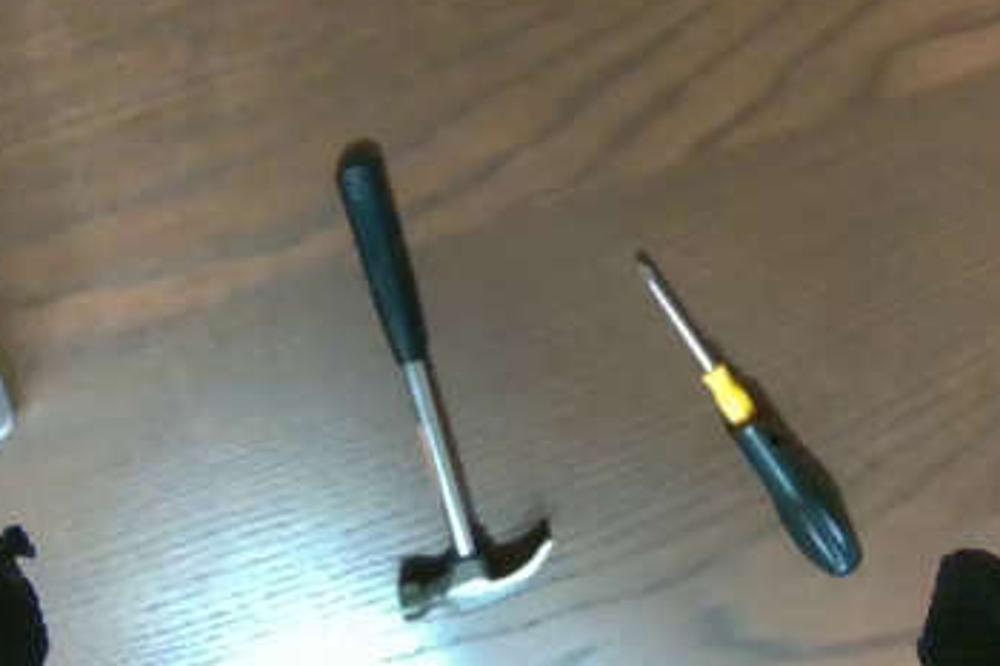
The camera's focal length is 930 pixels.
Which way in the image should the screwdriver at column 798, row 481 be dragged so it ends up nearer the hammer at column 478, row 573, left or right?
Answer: left
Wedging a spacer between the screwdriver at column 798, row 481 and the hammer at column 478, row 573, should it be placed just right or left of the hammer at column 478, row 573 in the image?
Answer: right
